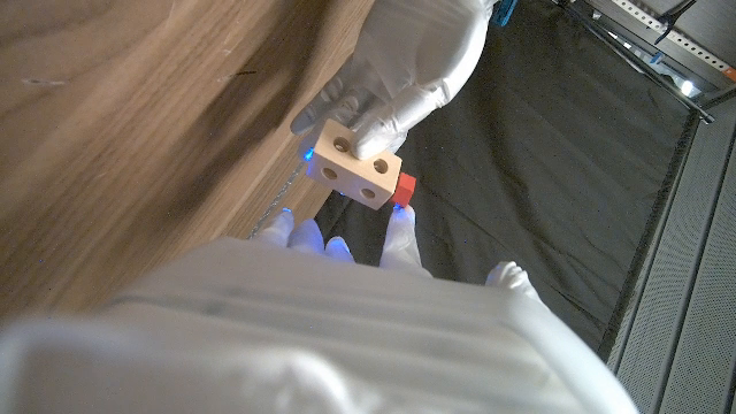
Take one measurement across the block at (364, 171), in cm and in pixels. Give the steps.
Real size ≈ 6.3 cm
Edges: (314, 144), (395, 188)
Size in pixels = √((395 - 314)² + (188 - 144)²) = 92 px
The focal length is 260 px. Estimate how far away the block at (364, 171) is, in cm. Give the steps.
Distance from the camera = focal length × real size / size in pixels = 260 × 6.3 / 92 = 17.8 cm
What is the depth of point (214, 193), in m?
0.248
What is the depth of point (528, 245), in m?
0.715
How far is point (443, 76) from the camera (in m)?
0.179
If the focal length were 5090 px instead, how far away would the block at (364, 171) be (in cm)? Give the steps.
Distance from the camera = focal length × real size / size in pixels = 5090 × 6.3 / 92 = 348.6 cm
